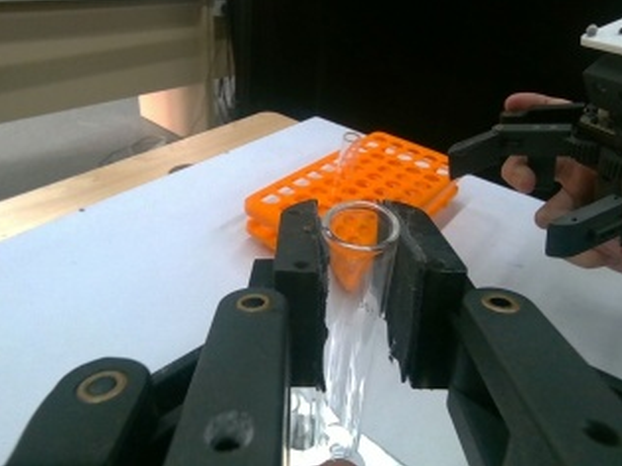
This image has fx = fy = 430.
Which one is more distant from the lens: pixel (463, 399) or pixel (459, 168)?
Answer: pixel (459, 168)
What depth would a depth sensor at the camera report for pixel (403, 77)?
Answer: about 1.231m
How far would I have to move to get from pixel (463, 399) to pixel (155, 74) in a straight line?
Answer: about 1.863m
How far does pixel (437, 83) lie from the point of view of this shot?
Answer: about 1.167m
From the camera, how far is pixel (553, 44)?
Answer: about 0.950m
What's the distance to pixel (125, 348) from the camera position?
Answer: about 0.300m
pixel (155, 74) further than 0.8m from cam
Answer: yes
